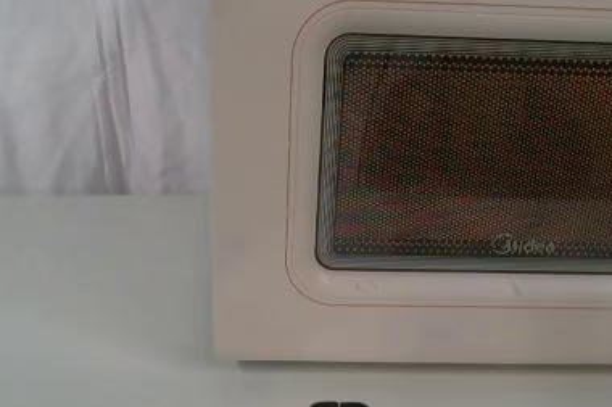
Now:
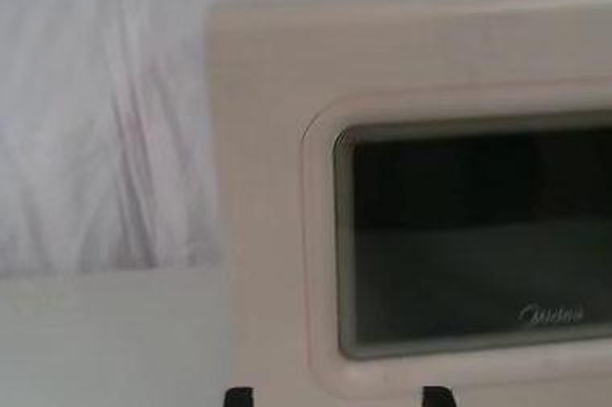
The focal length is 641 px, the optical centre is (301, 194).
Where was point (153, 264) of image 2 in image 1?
[127, 193]
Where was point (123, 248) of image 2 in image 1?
[97, 177]
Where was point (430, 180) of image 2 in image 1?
[416, 98]
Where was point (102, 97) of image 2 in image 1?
[87, 22]
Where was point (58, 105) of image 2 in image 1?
[42, 27]
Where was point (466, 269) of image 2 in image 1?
[442, 189]
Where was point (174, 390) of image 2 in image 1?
[148, 305]
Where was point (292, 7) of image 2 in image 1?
out of view
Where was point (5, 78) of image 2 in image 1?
out of view
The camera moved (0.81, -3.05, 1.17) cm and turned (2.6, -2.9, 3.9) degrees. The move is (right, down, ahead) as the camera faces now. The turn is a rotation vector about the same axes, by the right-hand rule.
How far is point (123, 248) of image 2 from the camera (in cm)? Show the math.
In image 1: (97, 177)
Lens distortion: small
With the camera's turn undone = (97, 177) rotated by (-2.6, 2.9, -3.9) degrees = (132, 219)
Parallax in y = 219 - 248 = -29 px
Pixels from centre = 219 - 194 = 25 px
Depth = (focal length · move down - pixels from centre · move ahead) / parallax = (641 · (-3.05) - 25 · 1.17) / (-29) = (-1955.05 - 29.25) / (-29) = -1984.3 / (-29) = 68.4 cm
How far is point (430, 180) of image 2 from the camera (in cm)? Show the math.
In image 1: (416, 98)
Lens distortion: small
With the camera's turn undone = (416, 98) rotated by (-2.6, 2.9, -3.9) degrees = (443, 118)
Parallax in y = 118 - 180 = -62 px
Pixels from centre = 118 - 194 = -76 px
Depth = (focal length · move down - pixels from centre · move ahead) / parallax = (641 · (-3.05) - (-76) · 1.17) / (-62) = (-1955.05 - (-88.92)) / (-62) = -1866.13 / (-62) = 30.1 cm
